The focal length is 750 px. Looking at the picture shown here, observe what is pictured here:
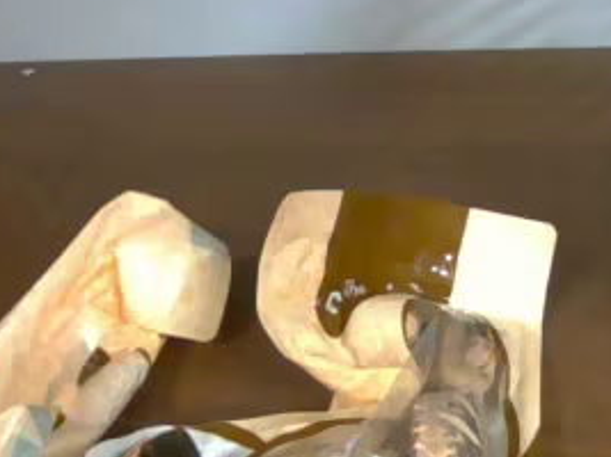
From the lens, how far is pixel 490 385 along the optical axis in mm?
277

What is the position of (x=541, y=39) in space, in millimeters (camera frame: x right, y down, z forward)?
(189, -151, 585)

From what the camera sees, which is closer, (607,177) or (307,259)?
(307,259)

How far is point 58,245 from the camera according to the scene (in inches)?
17.76

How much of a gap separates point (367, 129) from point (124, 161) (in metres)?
0.168

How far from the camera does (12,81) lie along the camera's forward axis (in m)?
0.679

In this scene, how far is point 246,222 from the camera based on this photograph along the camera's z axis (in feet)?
1.444

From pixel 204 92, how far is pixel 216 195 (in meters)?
0.159

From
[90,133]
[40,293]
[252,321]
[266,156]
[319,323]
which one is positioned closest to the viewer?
[319,323]

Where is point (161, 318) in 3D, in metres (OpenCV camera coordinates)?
(-0.063, 0.041, 0.339)

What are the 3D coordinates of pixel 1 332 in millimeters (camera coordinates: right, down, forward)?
(-123, 43, 313)

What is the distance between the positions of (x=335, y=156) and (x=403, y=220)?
0.177 m

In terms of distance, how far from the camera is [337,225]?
31.7 cm

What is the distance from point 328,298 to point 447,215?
0.064 meters

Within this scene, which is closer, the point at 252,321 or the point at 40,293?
the point at 40,293

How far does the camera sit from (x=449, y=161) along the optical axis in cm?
46.3

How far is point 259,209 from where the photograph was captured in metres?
0.450

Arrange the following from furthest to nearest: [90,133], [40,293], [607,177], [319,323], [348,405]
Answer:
[90,133], [607,177], [40,293], [319,323], [348,405]

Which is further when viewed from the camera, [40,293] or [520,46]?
[520,46]

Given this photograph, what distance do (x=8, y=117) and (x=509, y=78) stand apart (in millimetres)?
391

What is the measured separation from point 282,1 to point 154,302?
0.360m

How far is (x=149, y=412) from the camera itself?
0.327 m

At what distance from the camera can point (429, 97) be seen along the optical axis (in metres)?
0.543
